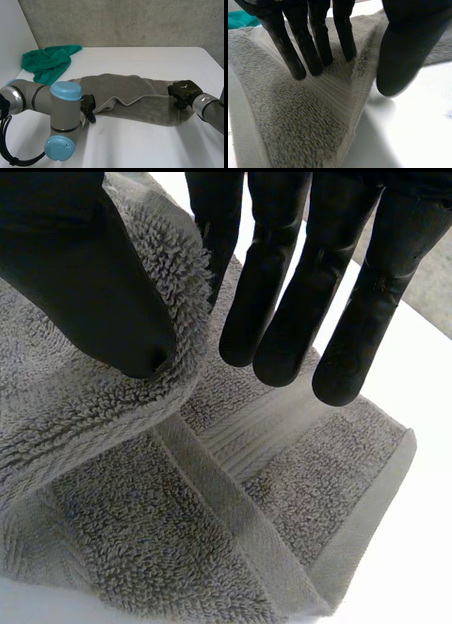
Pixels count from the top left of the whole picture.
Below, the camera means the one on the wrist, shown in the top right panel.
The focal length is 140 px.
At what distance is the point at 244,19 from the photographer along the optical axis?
0.476 m
